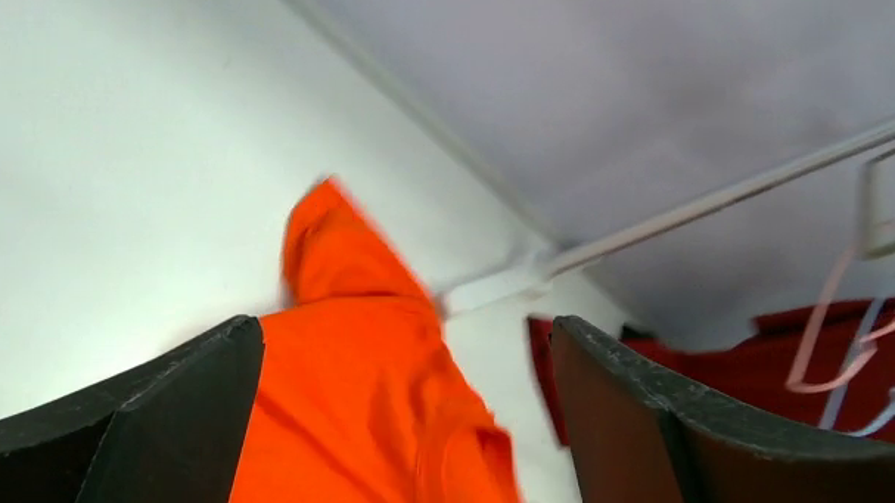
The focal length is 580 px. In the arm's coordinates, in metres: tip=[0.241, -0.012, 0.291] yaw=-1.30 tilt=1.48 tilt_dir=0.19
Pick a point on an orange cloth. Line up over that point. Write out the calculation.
Orange cloth: at (375, 491)
Going straight down, the gripper lands at: (94, 490)
Offset right in the picture ≈ 0.182 m
Offset up in the picture ≈ 0.018 m
Picture right, in the arm's axes = (cos(yaw), sin(yaw)) = (cos(-1.30), sin(-1.30)) = (0.267, -0.964)
Picture up, in the arm's axes = (-sin(yaw), cos(yaw)) = (0.964, 0.267)
Move = offset right × picture right + offset up × picture up = 0.182 × (0.267, -0.964) + 0.018 × (0.964, 0.267) = (0.066, -0.171) m
New position = tip + move = (0.241, -0.012) + (0.066, -0.171) = (0.307, -0.183) m
Distance to move = √(0.066² + (-0.171)²) = 0.183 m
Lined up before the move (within 0.02 m)? 0.183 ≥ 0.02, so no
